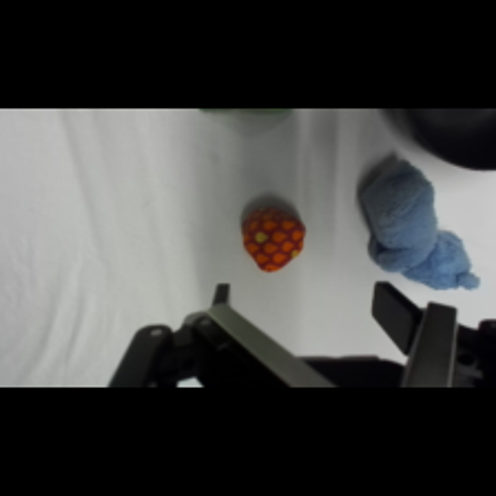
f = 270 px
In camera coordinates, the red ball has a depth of 0.278 m.
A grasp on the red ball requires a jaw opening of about 0.069 m.
